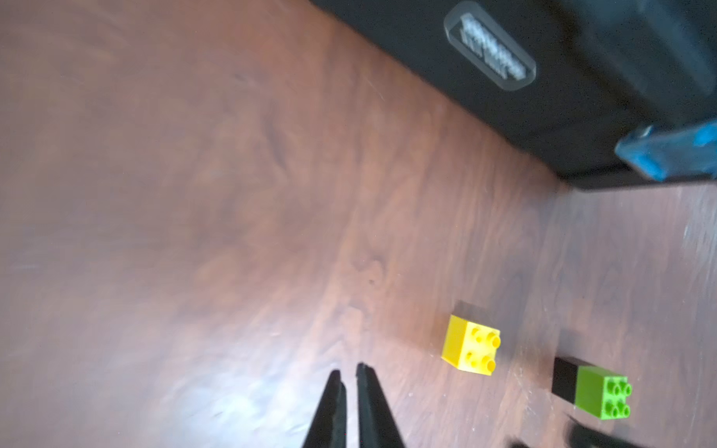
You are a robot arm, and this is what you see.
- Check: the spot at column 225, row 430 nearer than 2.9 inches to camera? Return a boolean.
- false
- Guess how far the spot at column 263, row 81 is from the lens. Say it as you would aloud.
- six inches
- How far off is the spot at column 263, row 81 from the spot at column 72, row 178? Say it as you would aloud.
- four inches
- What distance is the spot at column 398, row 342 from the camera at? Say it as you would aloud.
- seven inches
